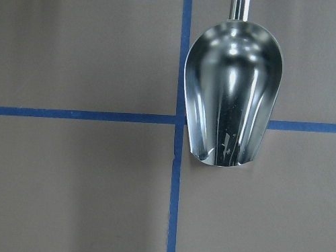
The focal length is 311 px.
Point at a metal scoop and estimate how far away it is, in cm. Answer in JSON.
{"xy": [234, 101], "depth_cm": 32.1}
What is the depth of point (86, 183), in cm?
36.4
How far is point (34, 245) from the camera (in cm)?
36.9
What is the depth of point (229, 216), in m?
0.352
